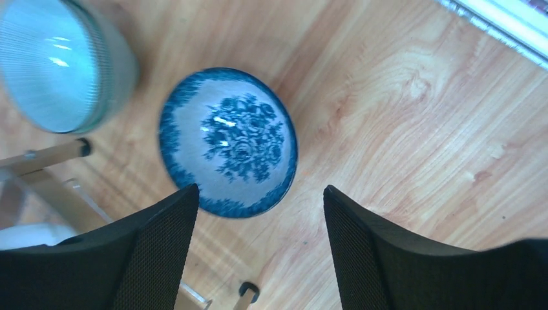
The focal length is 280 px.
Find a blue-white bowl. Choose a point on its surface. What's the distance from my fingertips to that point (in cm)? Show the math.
Where the fingertips would meet: pixel (260, 190), depth ≈ 14.9 cm
Blue-white bowl: pixel (229, 138), depth ≈ 25.9 cm
Ahead = object depth - fingertip depth = 25.9 - 14.9 = 11.0 cm
Right of the fingertips ≈ -3.4 cm
Down from the fingertips ≈ -3.3 cm
Distance = √(ahead² + right² + down²) = √(11.0² + (-3.4)² + (-3.3)²) = 12.0 cm
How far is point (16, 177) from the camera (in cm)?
27.0
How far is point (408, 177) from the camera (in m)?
0.23
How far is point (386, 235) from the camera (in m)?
0.08
